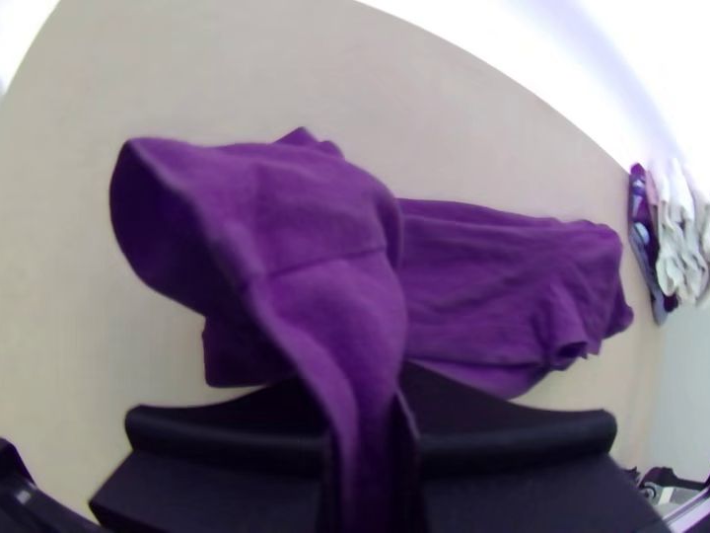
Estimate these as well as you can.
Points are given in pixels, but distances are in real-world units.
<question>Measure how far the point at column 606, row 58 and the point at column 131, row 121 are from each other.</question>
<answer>That's roughly 62.2 cm.</answer>
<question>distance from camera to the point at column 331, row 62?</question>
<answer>Approximately 25.0 cm.</answer>
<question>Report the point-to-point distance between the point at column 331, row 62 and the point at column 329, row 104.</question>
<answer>It comes to 4.4 cm.</answer>
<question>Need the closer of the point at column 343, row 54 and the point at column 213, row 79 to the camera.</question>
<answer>That would be the point at column 213, row 79.</answer>
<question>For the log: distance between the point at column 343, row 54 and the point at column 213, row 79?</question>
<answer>11.5 cm</answer>
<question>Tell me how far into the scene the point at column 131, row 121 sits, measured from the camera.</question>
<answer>I'd say 18.0 cm.</answer>
